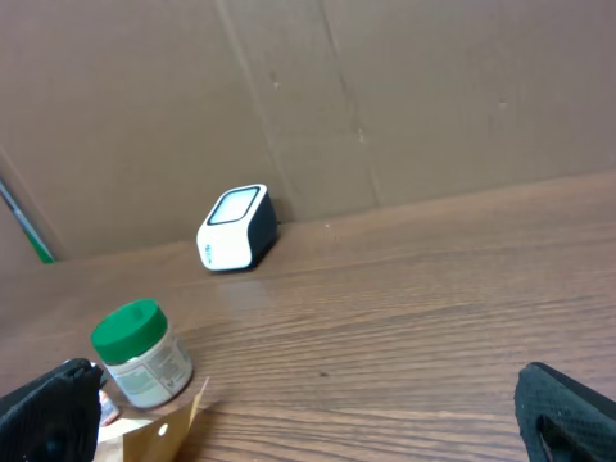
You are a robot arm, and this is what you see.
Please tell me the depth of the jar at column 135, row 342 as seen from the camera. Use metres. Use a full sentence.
Along the camera's viewing axis, the jar at column 135, row 342 is 0.367 m out.

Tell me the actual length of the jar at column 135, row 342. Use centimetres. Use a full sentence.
Lengthwise, the jar at column 135, row 342 comes in at around 9.7 cm.

